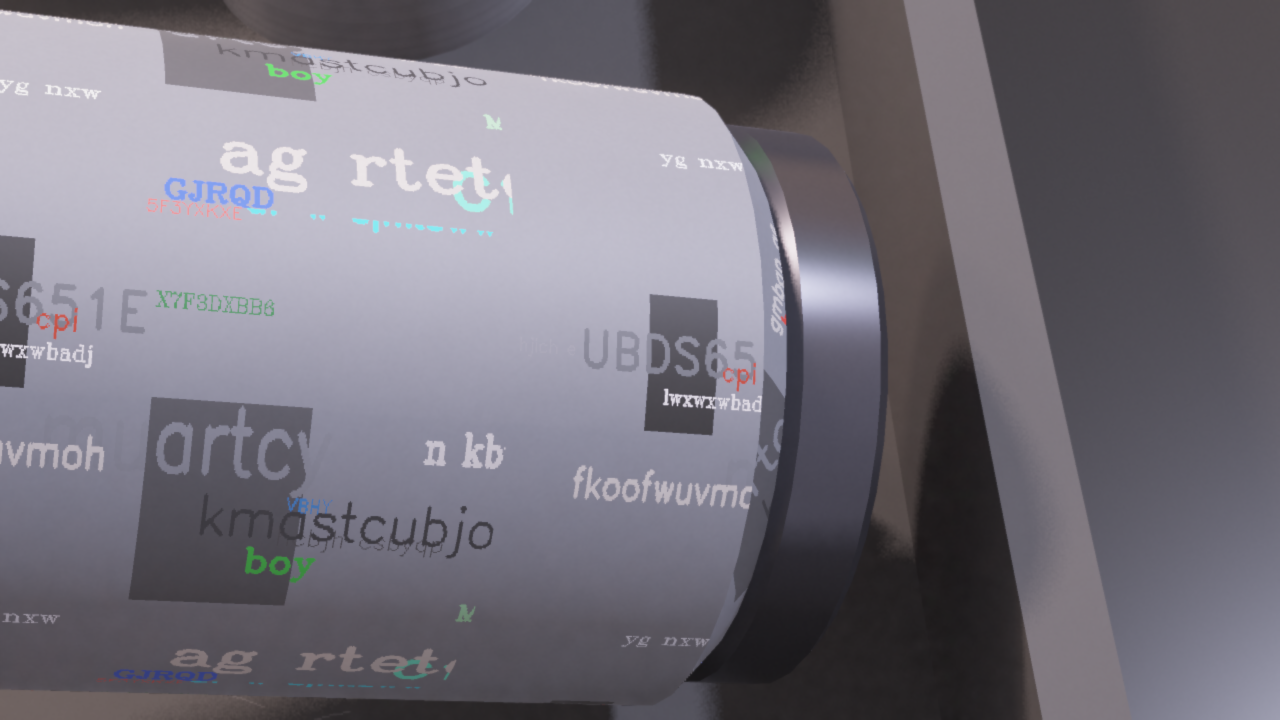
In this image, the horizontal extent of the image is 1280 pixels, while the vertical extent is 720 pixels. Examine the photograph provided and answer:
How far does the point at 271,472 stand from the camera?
9.58 inches

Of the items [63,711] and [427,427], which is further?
[63,711]

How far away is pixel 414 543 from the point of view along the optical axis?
25.2 cm

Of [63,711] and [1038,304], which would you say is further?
[63,711]

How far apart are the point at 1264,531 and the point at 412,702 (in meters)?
0.16

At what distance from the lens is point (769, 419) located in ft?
0.86

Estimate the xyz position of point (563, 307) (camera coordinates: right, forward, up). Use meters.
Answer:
(-0.009, 0.254, 0.007)

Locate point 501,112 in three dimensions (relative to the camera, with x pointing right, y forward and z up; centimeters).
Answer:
(-1.8, 26.9, 3.2)

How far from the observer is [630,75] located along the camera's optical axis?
0.43m

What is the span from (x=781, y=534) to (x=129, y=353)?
87 mm

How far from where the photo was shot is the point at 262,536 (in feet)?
0.81

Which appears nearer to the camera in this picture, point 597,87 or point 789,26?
point 597,87

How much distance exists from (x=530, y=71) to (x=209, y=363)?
20.6cm

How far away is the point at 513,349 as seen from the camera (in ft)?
0.82

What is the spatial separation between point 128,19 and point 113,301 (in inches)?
8.79

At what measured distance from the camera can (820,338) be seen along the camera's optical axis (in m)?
0.27

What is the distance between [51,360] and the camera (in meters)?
0.23
